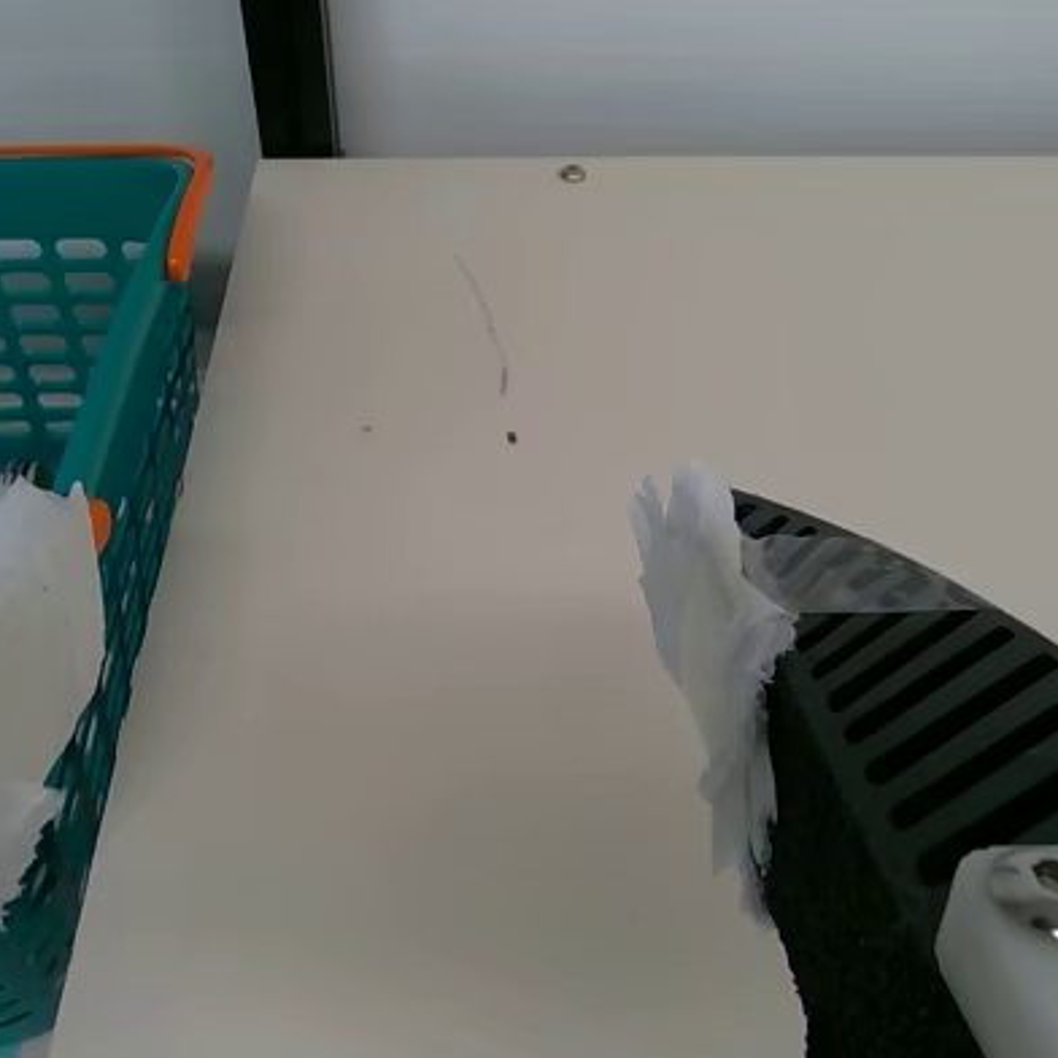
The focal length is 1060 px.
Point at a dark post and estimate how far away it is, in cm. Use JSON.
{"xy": [284, 31], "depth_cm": 53.8}
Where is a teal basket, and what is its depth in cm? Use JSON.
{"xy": [149, 446], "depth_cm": 37.7}
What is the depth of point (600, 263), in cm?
51.2
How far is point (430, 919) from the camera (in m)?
0.302
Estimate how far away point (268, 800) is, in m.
0.326
